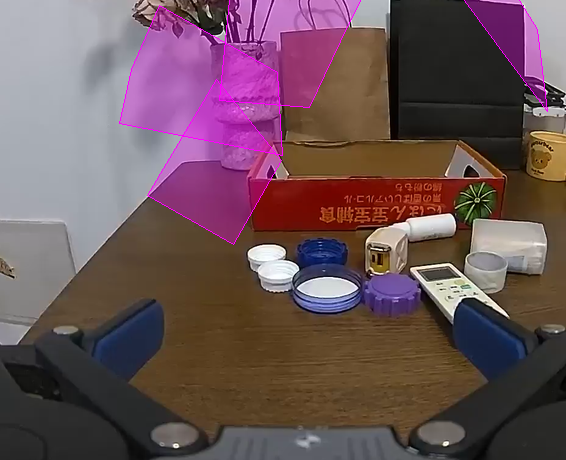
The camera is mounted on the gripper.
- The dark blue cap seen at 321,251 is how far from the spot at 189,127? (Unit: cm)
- About 57.3 cm.
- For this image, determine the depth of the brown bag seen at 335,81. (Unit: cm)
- About 83.5 cm.
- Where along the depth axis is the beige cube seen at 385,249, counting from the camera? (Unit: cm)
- About 44.6 cm.
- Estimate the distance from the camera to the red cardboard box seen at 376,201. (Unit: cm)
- About 55.8 cm.
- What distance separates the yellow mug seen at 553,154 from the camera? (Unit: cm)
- About 72.0 cm.
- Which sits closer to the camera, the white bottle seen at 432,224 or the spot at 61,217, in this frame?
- The white bottle seen at 432,224.
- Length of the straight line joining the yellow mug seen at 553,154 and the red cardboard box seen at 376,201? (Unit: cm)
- About 42.3 cm.
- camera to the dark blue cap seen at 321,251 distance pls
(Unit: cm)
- About 50.0 cm.
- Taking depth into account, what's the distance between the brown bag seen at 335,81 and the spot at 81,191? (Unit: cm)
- About 65.6 cm.
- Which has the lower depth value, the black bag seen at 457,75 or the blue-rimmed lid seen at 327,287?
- The blue-rimmed lid.
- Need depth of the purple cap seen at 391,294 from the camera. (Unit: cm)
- About 40.0 cm.
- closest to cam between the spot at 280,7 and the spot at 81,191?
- The spot at 280,7.
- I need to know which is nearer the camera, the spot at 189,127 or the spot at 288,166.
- The spot at 288,166.
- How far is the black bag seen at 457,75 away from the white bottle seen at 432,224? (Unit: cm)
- About 39.3 cm.
